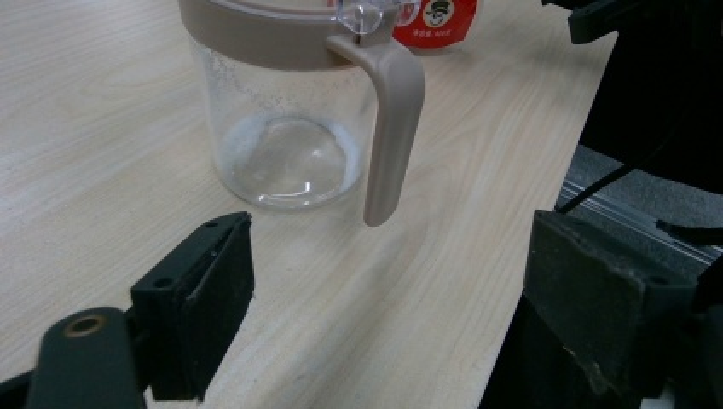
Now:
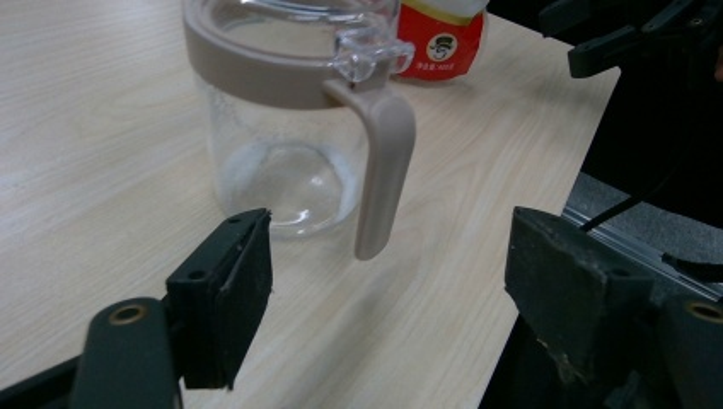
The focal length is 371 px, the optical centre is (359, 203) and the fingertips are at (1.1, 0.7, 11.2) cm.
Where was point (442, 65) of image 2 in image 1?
[439, 31]
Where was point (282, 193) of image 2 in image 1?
[284, 165]
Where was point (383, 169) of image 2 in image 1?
[393, 125]
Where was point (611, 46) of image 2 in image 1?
[612, 9]
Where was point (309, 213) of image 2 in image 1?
[313, 185]
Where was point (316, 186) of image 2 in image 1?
[318, 158]
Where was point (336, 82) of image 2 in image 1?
[341, 38]
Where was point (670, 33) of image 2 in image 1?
out of view
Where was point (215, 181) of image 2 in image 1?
[216, 155]
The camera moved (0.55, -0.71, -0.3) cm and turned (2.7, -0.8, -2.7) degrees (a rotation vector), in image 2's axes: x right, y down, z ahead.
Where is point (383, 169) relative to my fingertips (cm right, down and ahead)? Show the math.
Match in image 1: (393, 125)
Lens distortion: small
Corrected for the turn = (393, 125) rotated by (-2.7, 0.8, 2.7) degrees = (401, 145)
Parallax in y = 145 − 169 = -24 px
Pixels from centre = 145 − 203 = -58 px
Depth = (focal length × move down − pixels from centre × move ahead) ÷ parallax = (371 × (-0.71) − (-58) × (-0.3)) ÷ (-24) = (-263.41 − 17.4) ÷ (-24) = -280.81 ÷ (-24) = 11.7 cm
Right of the camera = (x − centre x) × depth ÷ focal length = (383 − 359) × 11.7 ÷ 371 = 0.8 cm
Down from the camera = (y − centre y) × depth ÷ focal length = (169 − 203) × 11.7 ÷ 371 = -1.1 cm
Offset = (right, down, depth) − fingertips = (0.8, -1.1, 11.7) − (1.1, 0.7, 11.2) = (-0.3, -1.8, 0.5) cm
Is that point where the fingertips would close? maybe
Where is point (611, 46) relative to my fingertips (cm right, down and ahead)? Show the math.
Match in image 1: (612, 9)
Lens distortion: small
Corrected for the turn = (612, 9) rotated by (-2.7, 0.8, 2.7) degrees = (622, 41)
Parallax in x = 622 − 611 = 11 px
Pixels from centre = 622 − 359 = 263 px
Depth = (focal length × move right − pixels from centre × move ahead) ÷ parallax = (371 × 0.55 − 263 × (-0.3)) ÷ 11 = (204.05 − (-78.9)) ÷ 11 = 282.95 ÷ 11 = 25.7 cm
Right of the camera ≈ 17.7 cm
Down from the camera ≈ -11.0 cm
Offset = (right, down, depth) − fingertips = (17.7, -11.0, 25.7) − (1.1, 0.7, 11.2) = (16.6, -11.7, 14.5) cm
Is that point where the fingertips would close? no
